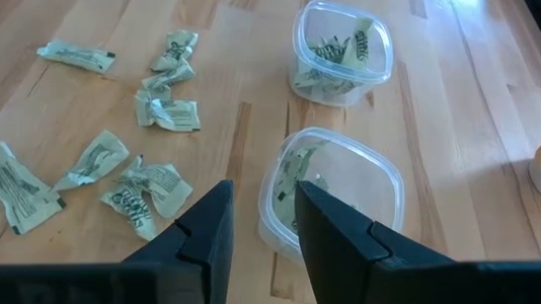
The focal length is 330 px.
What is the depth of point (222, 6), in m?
0.360
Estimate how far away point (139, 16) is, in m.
0.328
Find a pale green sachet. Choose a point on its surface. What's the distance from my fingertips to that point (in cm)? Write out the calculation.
Where the fingertips would meet: at (272, 198), depth ≈ 10.9 cm
Pale green sachet: at (94, 59), depth ≈ 27.8 cm
Ahead = object depth − fingertip depth = 27.8 − 10.9 = 16.9 cm
Right of the fingertips ≈ -13.4 cm
Down from the fingertips ≈ -8.9 cm
Total distance = √(ahead² + right² + down²) = √(16.9² + (-13.4)² + (-8.9)²) = 23.3 cm
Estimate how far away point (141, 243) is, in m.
0.221
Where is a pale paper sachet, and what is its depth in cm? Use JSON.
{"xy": [33, 203], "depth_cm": 21.6}
